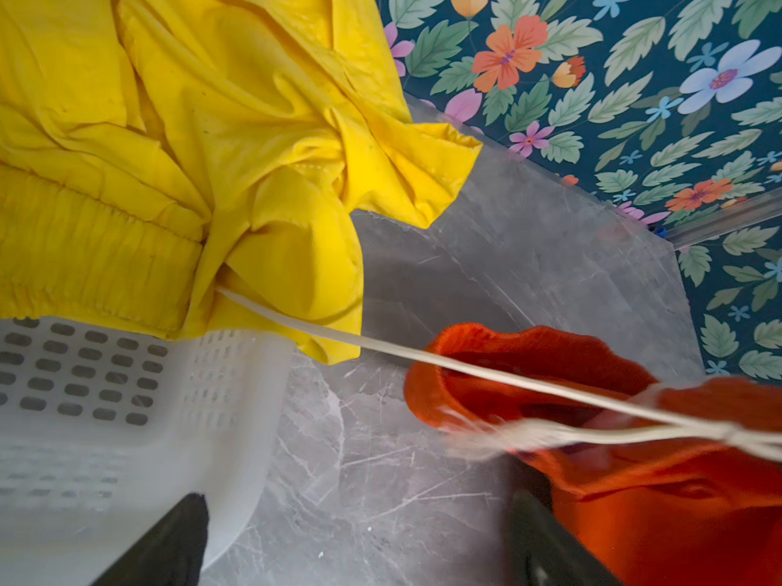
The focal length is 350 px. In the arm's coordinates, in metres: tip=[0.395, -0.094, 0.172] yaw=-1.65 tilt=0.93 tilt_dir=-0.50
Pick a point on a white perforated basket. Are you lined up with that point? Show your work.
White perforated basket: pixel (52, 425)
Going straight down, the gripper lands at: (239, 480)
Gap right in the picture ≈ -0.101 m
Gap up in the picture ≈ 0.029 m
Picture right, in the arm's axes = (cos(yaw), sin(yaw)) = (cos(-1.65), sin(-1.65)) = (-0.079, -0.997)
Picture up, in the arm's axes = (-sin(yaw), cos(yaw)) = (0.997, -0.079)
Move = gap right × picture right + gap up × picture up = -0.101 × (-0.079, -0.997) + 0.029 × (0.997, -0.079) = (0.037, 0.098) m
New position = tip + move = (0.395, -0.094) + (0.037, 0.098) = (0.432, 0.004) m
Distance to move = √(0.037² + 0.098²) = 0.105 m
Lined up (within 0.02 m)? 0.105 ≥ 0.02, so no
